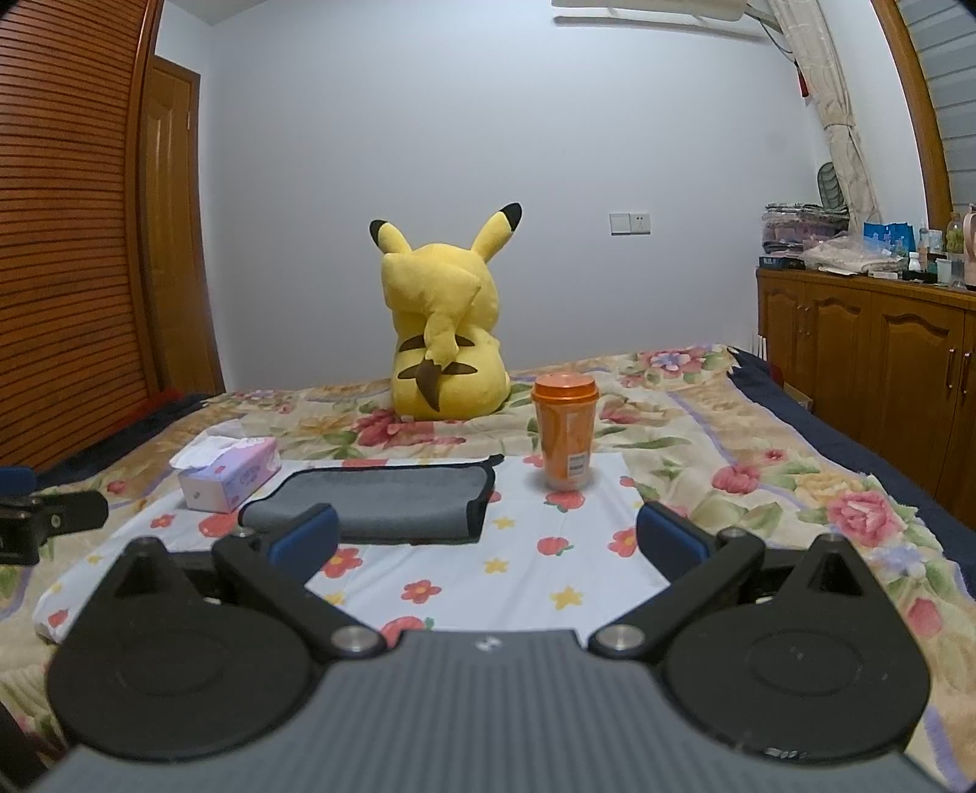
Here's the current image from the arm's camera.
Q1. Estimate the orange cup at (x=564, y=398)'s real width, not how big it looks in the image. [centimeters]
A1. roughly 6.4 cm

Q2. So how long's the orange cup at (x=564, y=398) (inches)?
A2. Around 5.6 in, longest side.

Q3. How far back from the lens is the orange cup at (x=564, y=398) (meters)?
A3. Maybe 0.508 m.

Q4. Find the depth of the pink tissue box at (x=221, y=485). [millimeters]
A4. Looks like 515 mm.

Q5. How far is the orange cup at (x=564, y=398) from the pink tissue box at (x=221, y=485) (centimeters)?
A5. About 45.6 cm, straight-line.

